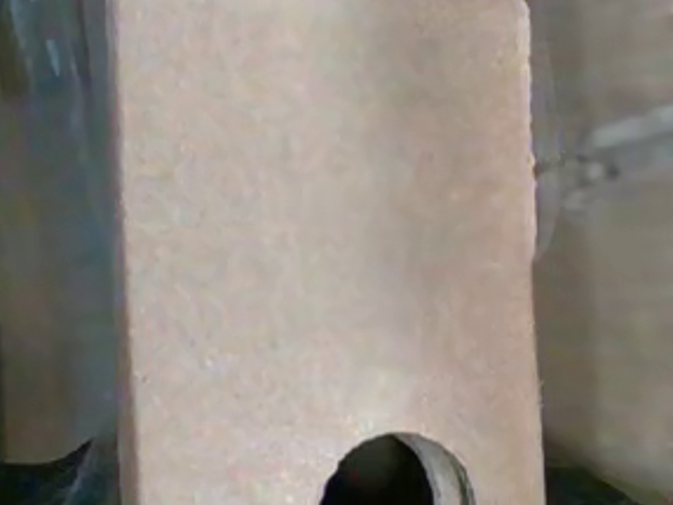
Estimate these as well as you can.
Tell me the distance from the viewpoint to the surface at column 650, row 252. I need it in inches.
5.9 in.

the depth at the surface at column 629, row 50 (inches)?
6.1 in.

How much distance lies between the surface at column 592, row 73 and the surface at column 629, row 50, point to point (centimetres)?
0.7 cm.

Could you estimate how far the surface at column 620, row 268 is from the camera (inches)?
6.1 in.

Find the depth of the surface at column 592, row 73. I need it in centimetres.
15.9 cm.

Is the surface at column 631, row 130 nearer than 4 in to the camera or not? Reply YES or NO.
NO.

